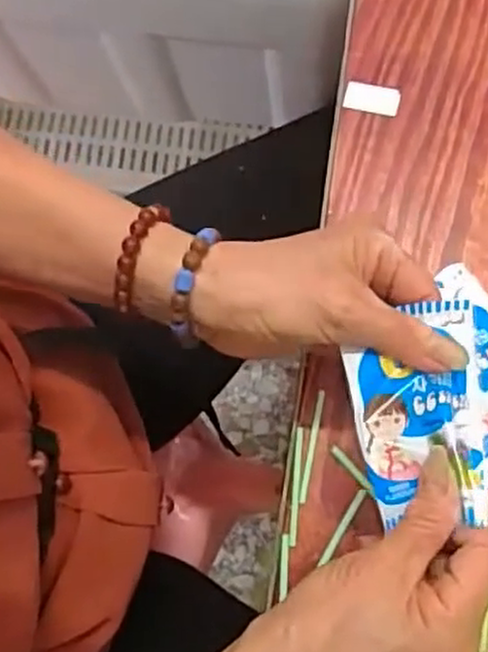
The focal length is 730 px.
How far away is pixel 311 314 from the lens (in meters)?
0.320

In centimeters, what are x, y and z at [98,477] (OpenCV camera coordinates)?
(-8.0, 8.7, 42.5)

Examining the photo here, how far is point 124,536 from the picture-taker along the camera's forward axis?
0.425 m

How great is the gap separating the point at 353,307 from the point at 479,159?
166mm

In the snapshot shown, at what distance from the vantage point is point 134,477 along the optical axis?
1.420 feet

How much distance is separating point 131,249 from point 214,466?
1.114ft

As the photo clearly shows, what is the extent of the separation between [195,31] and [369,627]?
0.432m

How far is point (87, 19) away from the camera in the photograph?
0.558 metres

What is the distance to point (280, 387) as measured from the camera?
3.413ft

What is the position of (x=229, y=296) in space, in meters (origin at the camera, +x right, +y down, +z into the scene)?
(-0.005, -0.012, 0.323)

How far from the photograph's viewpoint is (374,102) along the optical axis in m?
0.444

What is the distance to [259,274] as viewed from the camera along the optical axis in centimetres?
32.5

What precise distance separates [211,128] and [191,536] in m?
0.345

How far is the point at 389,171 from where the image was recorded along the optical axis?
0.433 m

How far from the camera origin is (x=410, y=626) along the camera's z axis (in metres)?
0.276

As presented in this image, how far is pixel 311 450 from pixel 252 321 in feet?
0.355

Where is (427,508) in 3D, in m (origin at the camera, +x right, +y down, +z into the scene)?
(0.078, 0.077, 0.299)
